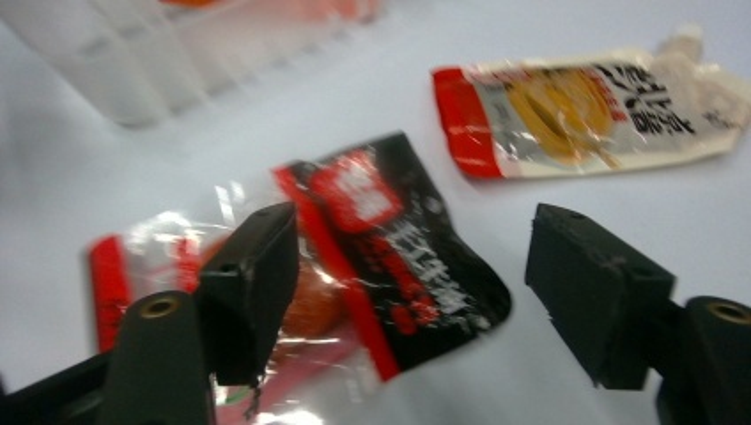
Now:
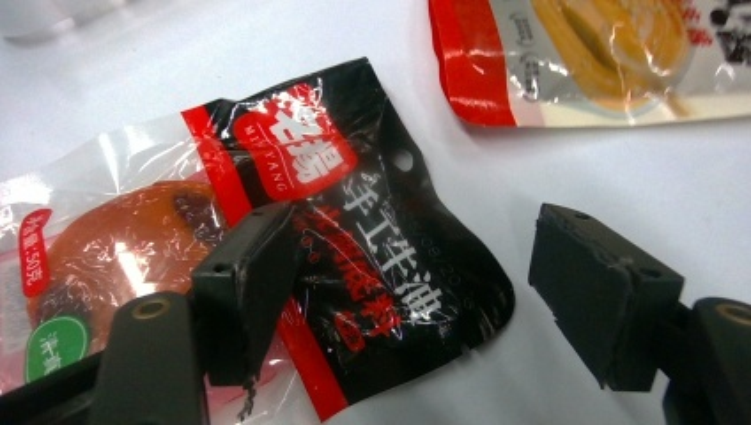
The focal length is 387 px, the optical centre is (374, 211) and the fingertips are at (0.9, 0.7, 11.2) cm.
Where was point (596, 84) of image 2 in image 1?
[554, 148]
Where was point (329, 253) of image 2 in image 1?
[385, 267]
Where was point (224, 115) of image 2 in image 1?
[301, 172]
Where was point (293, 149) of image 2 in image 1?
[354, 196]
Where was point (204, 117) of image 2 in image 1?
[287, 173]
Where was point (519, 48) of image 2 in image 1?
[501, 125]
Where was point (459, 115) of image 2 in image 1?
[463, 171]
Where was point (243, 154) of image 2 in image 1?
[318, 200]
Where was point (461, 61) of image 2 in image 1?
[461, 133]
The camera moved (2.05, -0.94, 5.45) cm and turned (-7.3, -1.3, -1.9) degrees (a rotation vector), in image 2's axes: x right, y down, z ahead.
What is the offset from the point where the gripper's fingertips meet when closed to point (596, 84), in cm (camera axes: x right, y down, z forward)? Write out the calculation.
Same point in image 1: (554, 148)
Lens distortion: small
Corrected for the turn = (554, 148) rotated by (7.3, 1.3, 1.9) degrees = (573, 102)
Parallax in x = 573 - 596 = -23 px
Pixels from centre = 573 - 374 = 199 px
Depth = (focal length * move right - pixels from centre * move ahead) / parallax = (387 * 2.05 - 199 * 5.45) / (-23) = (793.35 - 1084.55) / (-23) = -291.2 / (-23) = 12.7 cm
Right of the camera = (x - centre x) * depth / focal length = (596 - 374) * 12.7 / 387 = 7.3 cm
Down from the camera = (y - centre y) * depth / focal length = (84 - 211) * 12.7 / 387 = -4.2 cm
From the fingertips = (right, down, depth) - fingertips = (7.3, -4.2, 12.7) - (0.9, 0.7, 11.2) = (6.4, -4.9, 1.5) cm
Between the fingers? no
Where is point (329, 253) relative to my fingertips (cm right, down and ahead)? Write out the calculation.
Same point in image 1: (385, 267)
Lens distortion: small
Corrected for the turn = (385, 267) rotated by (7.3, 1.3, 1.9) degrees = (393, 218)
Parallax in x = 393 - 329 = 64 px
Pixels from centre = 393 - 374 = 19 px
Depth = (focal length * move right - pixels from centre * move ahead) / parallax = (387 * 2.05 - 19 * 5.45) / 64 = (793.35 - 103.55) / 64 = 689.8 / 64 = 10.8 cm
Right of the camera = (x - centre x) * depth / focal length = (329 - 374) * 10.8 / 387 = -1.3 cm
Down from the camera = (y - centre y) * depth / focal length = (253 - 211) * 10.8 / 387 = 1.2 cm
From the fingertips = (right, down, depth) - fingertips = (-1.3, 1.2, 10.8) - (0.9, 0.7, 11.2) = (-2.2, 0.5, -0.4) cm
Between the fingers? maybe
